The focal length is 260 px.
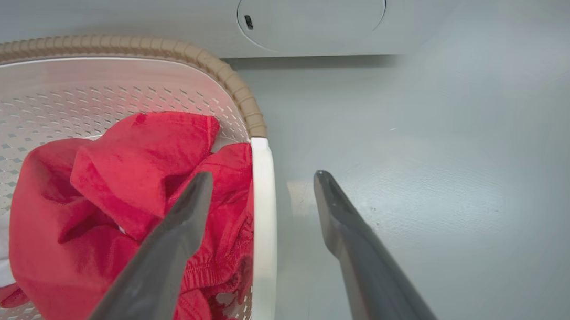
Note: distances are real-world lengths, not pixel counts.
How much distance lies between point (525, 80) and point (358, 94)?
6.01 inches

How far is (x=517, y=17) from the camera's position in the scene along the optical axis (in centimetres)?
26.1

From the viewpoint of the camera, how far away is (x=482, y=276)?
23.1 centimetres

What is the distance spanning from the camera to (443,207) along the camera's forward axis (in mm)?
245

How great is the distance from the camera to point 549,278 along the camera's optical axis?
0.730 ft

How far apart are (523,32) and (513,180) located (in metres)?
0.145

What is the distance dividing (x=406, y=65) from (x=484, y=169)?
0.123 meters

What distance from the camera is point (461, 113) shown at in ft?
0.839

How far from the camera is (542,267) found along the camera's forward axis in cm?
22.5

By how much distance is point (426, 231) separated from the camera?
0.243 metres

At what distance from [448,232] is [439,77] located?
0.148 meters

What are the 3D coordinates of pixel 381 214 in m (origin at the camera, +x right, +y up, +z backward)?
(0.092, -0.052, -0.251)

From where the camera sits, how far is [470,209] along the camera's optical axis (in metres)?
0.241

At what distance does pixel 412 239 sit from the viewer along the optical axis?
0.244 metres

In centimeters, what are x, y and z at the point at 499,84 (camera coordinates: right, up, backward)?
(20.3, 7.1, -25.4)

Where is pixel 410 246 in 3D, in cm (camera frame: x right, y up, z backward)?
(11.6, -8.1, -24.3)

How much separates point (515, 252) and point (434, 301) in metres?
0.083
